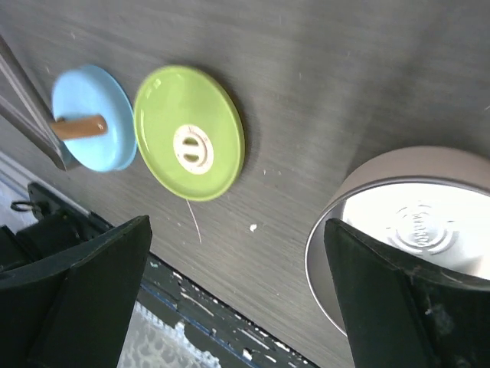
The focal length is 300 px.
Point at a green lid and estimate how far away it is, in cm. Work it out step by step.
Position in the image: (190, 132)
Endpoints: (170, 66), (208, 200)
Size in the image = sqrt((208 - 170)**2 + (200 - 66)**2) = 139 px
True size ~ 11.2 cm
Distance from the camera = focal length * true size / size in the image = 300 * 11.2 / 139 = 24.2 cm
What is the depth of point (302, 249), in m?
0.254
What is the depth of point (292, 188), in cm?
23.7
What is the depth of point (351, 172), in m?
0.208
